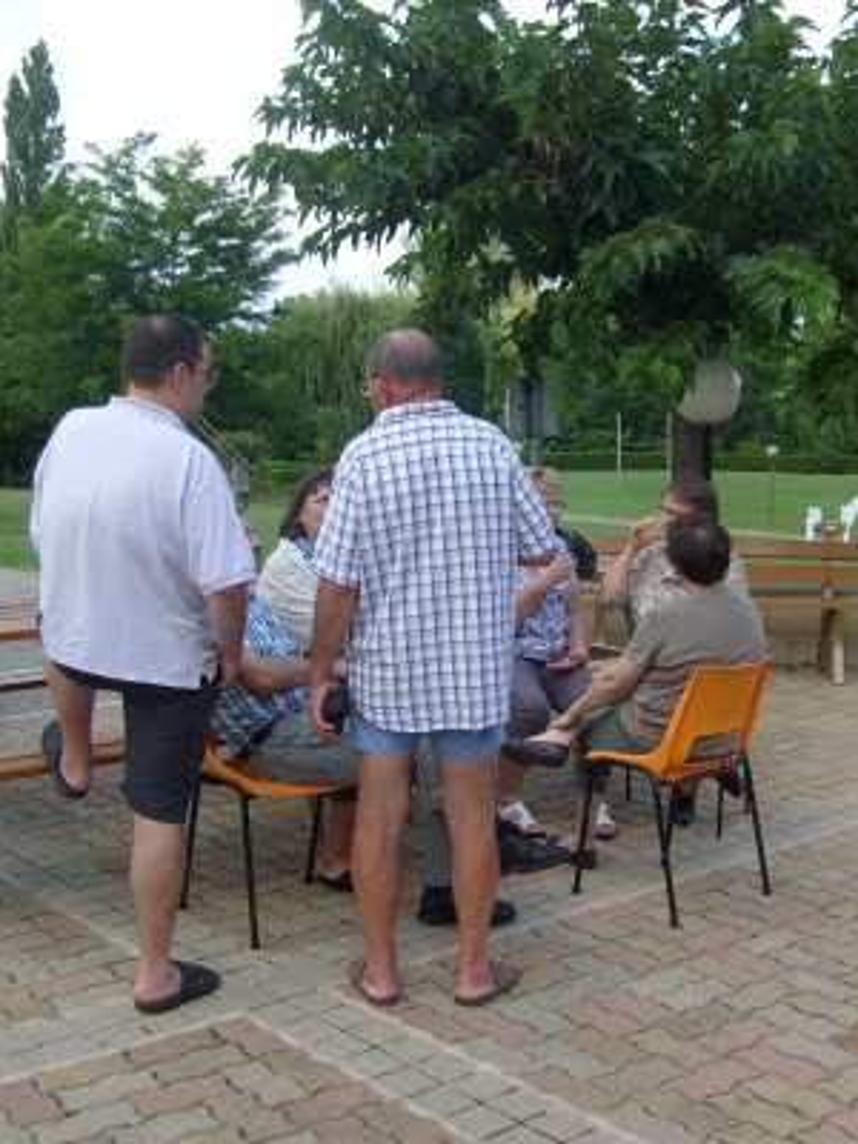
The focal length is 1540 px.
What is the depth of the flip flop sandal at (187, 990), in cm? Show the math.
Edge pixels: (135, 1008), (218, 973)
Physical size ≈ 23.3 cm
Size in the image = sqrt((218 - 135)^2 + (1008 - 973)^2) = 90 px
Distance from the camera = focal length * physical size / size in the image = 1540 * 23.3 / 90 = 398.7 cm
